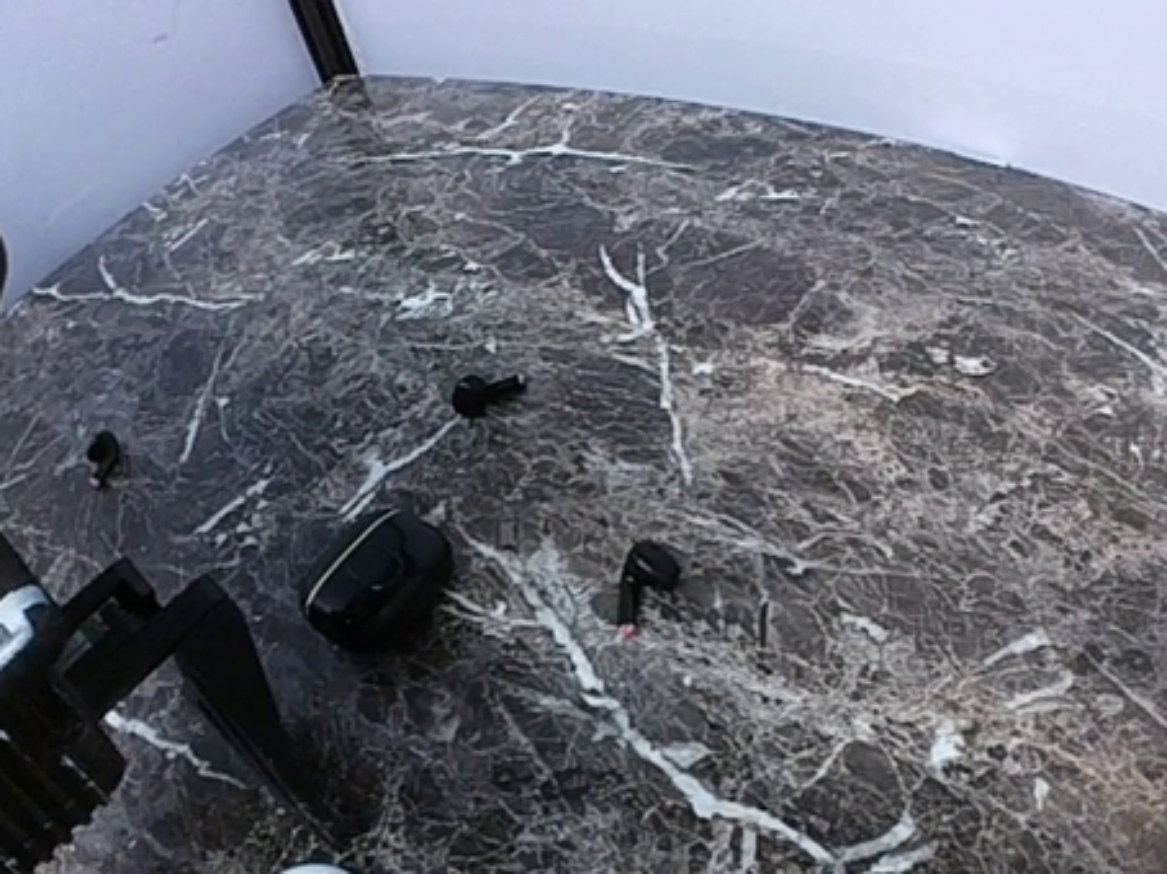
A grasp on the shut black case requires a jaw opening of about 5.3 cm.
Measured from the camera, the shut black case is 28.6 cm away.
